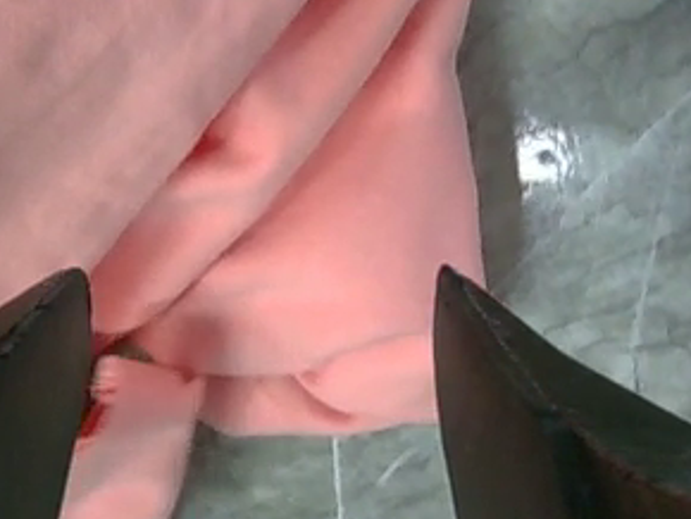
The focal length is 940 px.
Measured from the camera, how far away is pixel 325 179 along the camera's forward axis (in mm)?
190

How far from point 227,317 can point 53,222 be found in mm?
47

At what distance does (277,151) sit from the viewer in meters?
0.181

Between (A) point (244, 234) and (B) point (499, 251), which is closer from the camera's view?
(A) point (244, 234)

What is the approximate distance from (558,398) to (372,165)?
9.7 cm

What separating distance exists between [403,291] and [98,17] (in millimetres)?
81

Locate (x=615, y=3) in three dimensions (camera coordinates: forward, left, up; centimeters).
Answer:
(19.2, -5.5, 5.3)

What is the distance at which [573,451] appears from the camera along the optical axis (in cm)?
8.2

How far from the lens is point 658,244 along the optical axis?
0.213 meters

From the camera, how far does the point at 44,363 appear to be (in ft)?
0.399

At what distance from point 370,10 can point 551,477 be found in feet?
0.356

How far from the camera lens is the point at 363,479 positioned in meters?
0.271

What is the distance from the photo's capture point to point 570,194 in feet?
0.700

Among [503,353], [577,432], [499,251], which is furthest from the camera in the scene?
[499,251]

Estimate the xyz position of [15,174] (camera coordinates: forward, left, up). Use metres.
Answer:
(0.176, 0.063, 0.016)

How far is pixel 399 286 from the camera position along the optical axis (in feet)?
0.632

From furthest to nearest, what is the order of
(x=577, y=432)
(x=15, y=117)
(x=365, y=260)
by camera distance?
(x=365, y=260), (x=15, y=117), (x=577, y=432)

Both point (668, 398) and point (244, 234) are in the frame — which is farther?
point (668, 398)

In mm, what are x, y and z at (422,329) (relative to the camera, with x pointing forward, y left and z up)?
(200, -16, -14)

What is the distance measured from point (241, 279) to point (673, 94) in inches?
3.90

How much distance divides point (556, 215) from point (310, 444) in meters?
0.101

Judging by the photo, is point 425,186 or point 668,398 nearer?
point 425,186

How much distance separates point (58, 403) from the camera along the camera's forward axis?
12.9 cm
